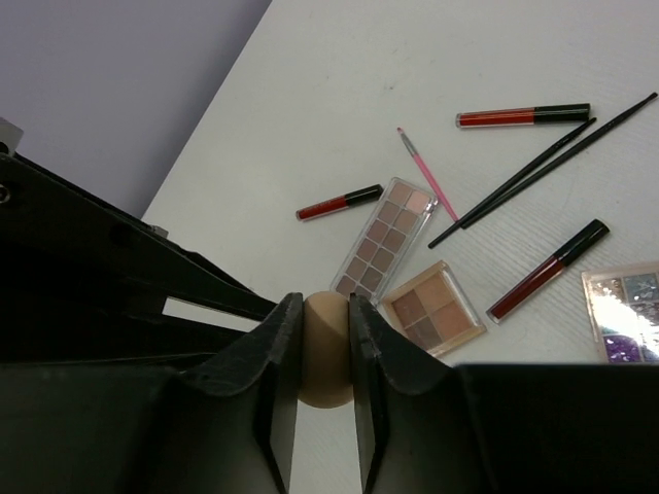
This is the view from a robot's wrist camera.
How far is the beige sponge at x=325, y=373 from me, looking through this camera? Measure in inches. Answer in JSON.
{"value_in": 4.9}

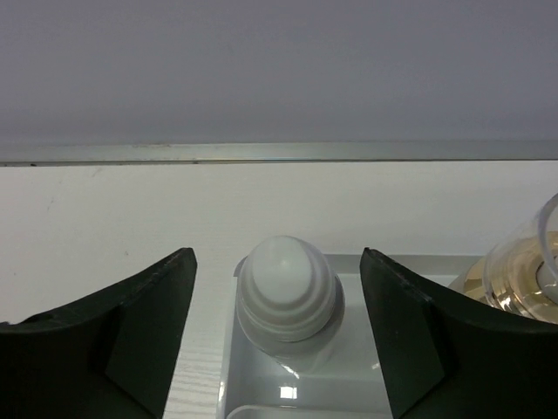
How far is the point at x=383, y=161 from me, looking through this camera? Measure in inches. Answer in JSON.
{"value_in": 12.2}

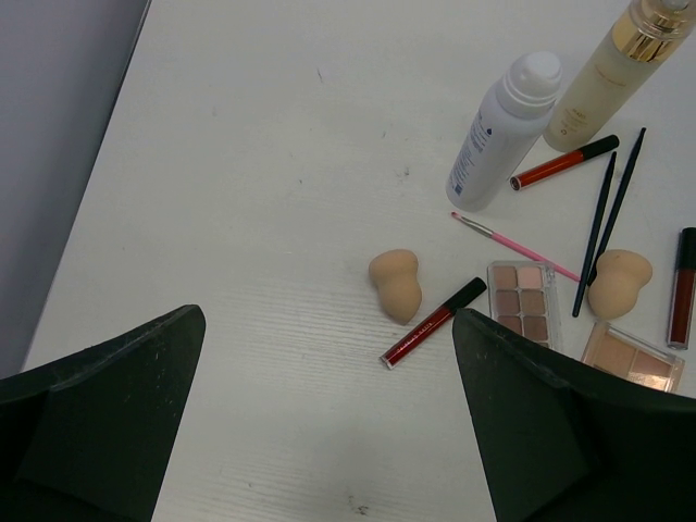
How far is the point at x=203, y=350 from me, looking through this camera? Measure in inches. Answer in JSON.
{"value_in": 13.5}

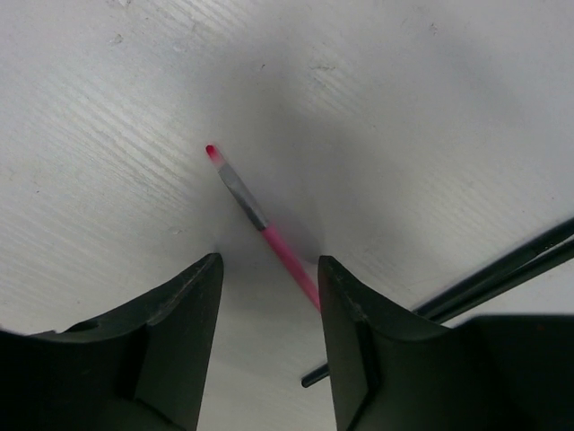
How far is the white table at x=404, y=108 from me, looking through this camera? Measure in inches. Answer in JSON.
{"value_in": 5.1}

